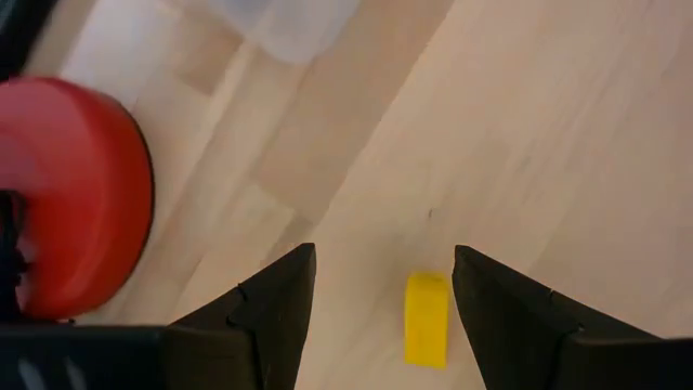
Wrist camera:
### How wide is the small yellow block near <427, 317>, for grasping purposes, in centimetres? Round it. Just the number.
2

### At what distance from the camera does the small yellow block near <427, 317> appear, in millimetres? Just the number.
153

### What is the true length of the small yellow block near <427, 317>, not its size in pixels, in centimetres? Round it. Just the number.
4

